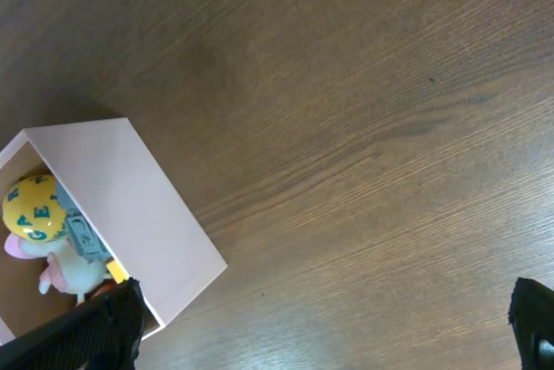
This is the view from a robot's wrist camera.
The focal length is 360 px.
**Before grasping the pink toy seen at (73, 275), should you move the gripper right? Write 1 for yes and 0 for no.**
0

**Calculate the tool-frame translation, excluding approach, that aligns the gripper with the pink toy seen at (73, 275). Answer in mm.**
left: 262 mm, then down: 190 mm

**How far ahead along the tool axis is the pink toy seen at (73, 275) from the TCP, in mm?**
224 mm

